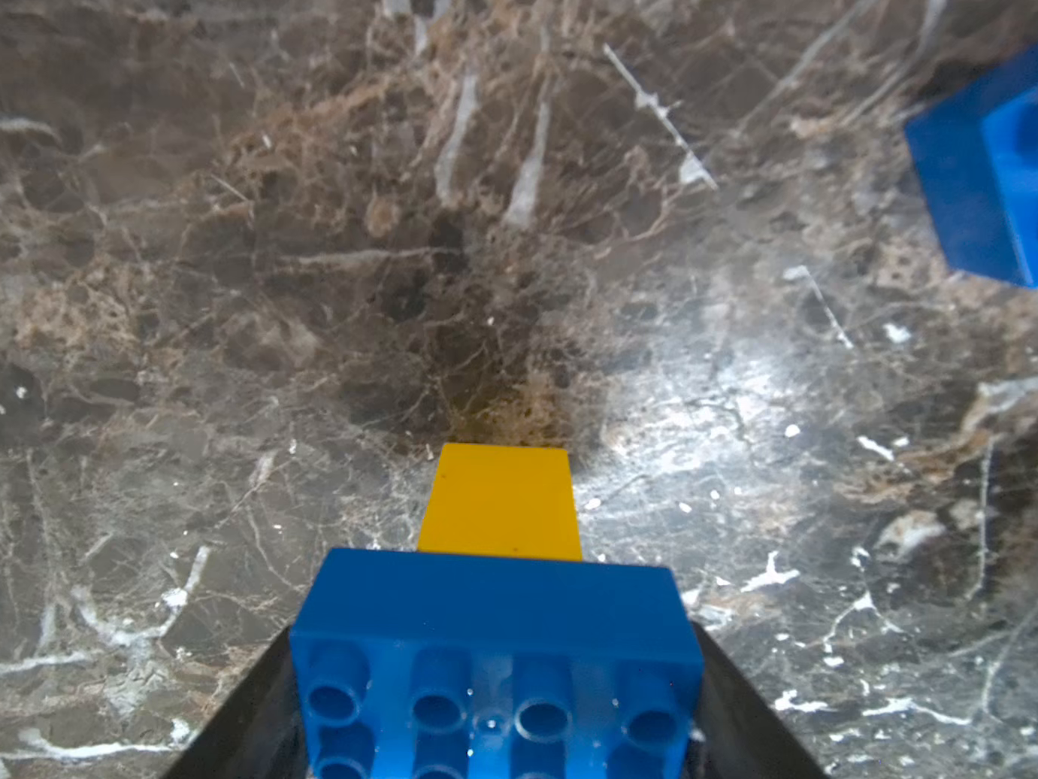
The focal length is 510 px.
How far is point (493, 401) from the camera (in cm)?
12.6
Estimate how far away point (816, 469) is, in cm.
12.6
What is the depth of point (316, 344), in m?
0.124
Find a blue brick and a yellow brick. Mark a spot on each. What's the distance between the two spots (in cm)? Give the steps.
Blue brick: at (496, 619), depth ≈ 8.0 cm
Yellow brick: at (500, 501), depth ≈ 10.9 cm
Offset across the image ≈ 1.1 cm
Depth offset = 10.9 - 8.0 = 2.9 cm
Straight-line distance = √(offset across the image² + depth offset²) = √(1.1² + 2.9²) = 3.1 cm
